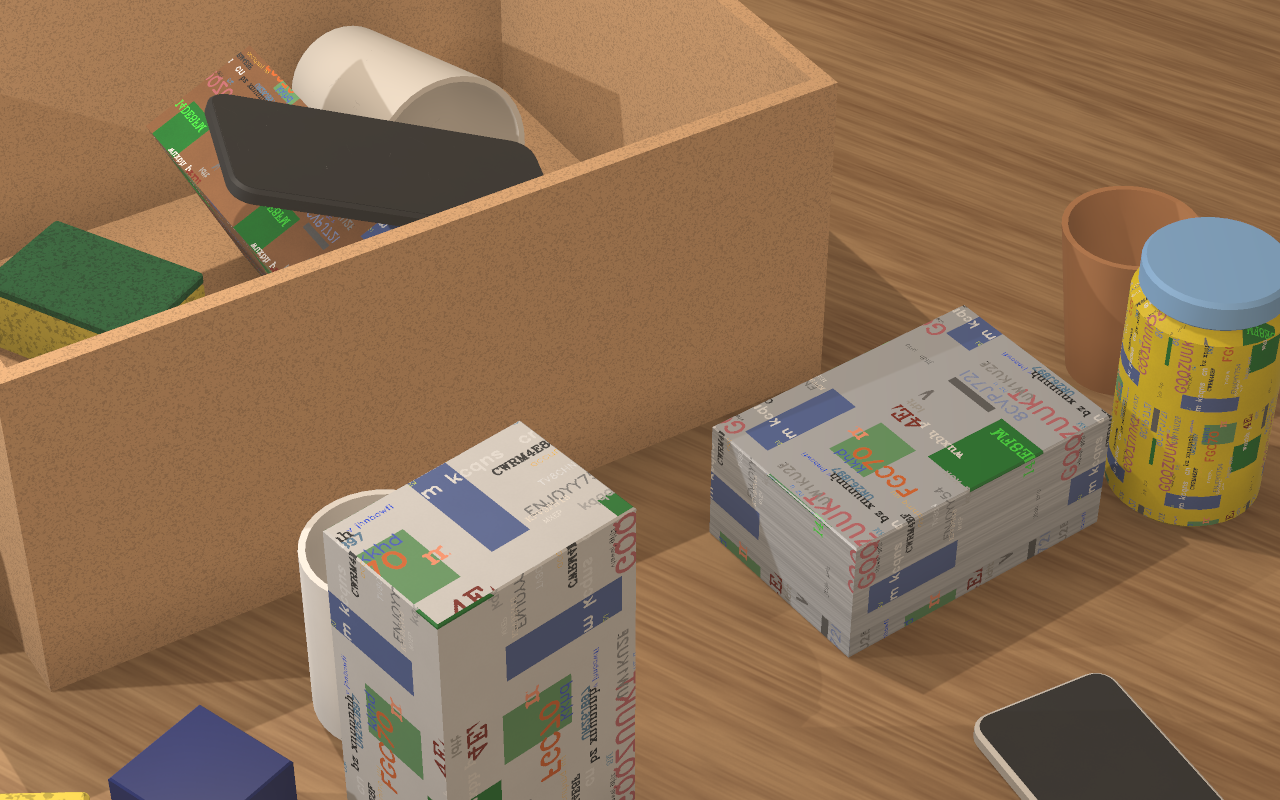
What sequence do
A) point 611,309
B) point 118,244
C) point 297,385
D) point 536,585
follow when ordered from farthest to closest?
point 118,244 > point 611,309 > point 297,385 > point 536,585

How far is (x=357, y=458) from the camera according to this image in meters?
1.233

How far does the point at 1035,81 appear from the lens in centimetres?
157.1

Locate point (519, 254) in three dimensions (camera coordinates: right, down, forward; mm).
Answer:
(-52, -62, 1217)

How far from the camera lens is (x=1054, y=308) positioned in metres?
1.416

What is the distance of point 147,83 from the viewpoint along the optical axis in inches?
56.14

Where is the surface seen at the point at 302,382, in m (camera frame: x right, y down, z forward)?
(-0.141, -0.007, 1.190)

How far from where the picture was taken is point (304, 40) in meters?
1.465

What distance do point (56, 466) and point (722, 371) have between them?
0.336 metres

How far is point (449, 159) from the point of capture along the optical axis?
1.297m

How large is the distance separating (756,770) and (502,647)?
188mm

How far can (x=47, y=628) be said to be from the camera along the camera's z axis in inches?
46.83

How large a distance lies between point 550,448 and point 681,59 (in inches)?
13.86

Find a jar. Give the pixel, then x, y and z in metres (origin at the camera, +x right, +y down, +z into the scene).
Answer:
(1197,373), at (0.241, -0.011, 1.229)

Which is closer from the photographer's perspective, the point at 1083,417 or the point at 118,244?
the point at 1083,417

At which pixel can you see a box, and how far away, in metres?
(906, 477), 1.222 metres

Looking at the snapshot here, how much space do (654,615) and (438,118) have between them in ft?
1.111

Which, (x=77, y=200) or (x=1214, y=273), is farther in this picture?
(x=77, y=200)

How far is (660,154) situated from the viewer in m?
1.230
